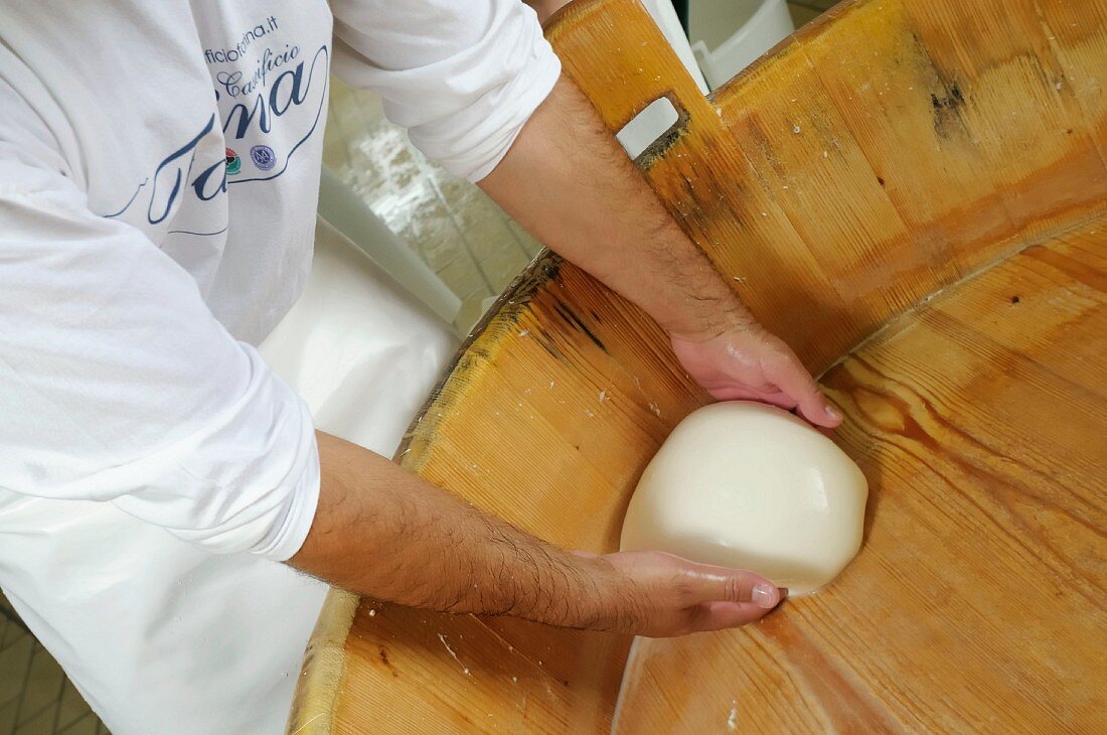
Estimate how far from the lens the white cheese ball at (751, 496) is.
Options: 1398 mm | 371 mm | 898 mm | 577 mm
898 mm
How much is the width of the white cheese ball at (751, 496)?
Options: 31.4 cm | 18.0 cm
18.0 cm
